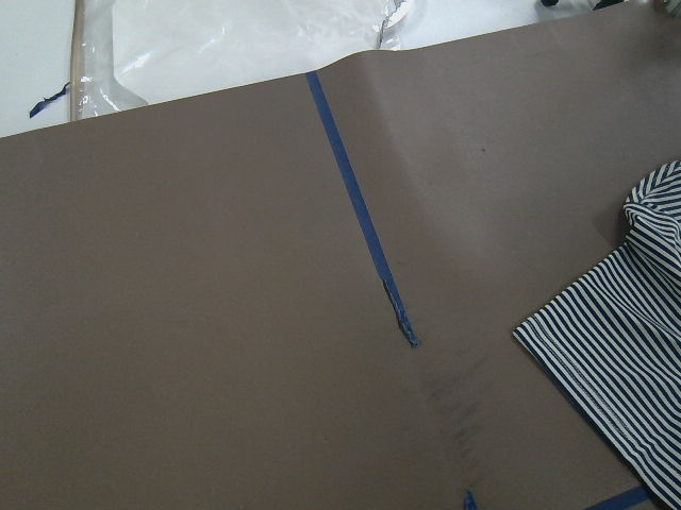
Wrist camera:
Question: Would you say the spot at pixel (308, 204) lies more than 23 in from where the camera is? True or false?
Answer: false

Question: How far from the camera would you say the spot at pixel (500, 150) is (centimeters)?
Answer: 42.8

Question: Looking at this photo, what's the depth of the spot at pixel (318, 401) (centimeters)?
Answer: 34.8

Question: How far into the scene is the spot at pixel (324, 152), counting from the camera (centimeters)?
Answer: 41.4

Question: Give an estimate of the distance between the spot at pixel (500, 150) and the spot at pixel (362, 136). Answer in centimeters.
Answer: 12.0

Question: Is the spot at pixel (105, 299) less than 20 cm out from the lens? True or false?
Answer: false

